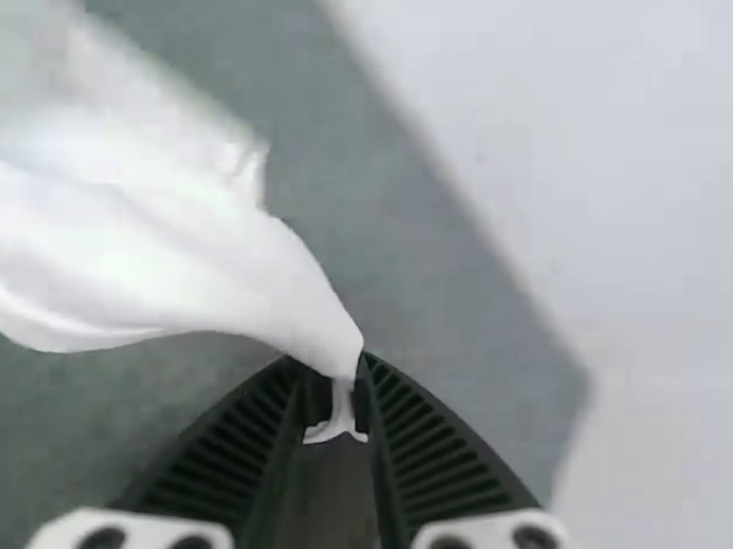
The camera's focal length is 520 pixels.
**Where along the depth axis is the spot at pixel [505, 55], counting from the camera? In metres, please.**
It's roughly 0.407 metres from the lens.

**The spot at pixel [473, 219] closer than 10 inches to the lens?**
No

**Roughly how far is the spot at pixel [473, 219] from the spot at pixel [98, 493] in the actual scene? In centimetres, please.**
About 40.4 centimetres.

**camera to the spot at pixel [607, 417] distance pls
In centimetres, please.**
The spot at pixel [607, 417] sits about 62.3 centimetres away.

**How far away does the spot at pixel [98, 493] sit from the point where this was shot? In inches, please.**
12.3 inches, roughly.

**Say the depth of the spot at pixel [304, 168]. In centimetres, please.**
42.4 centimetres or so.

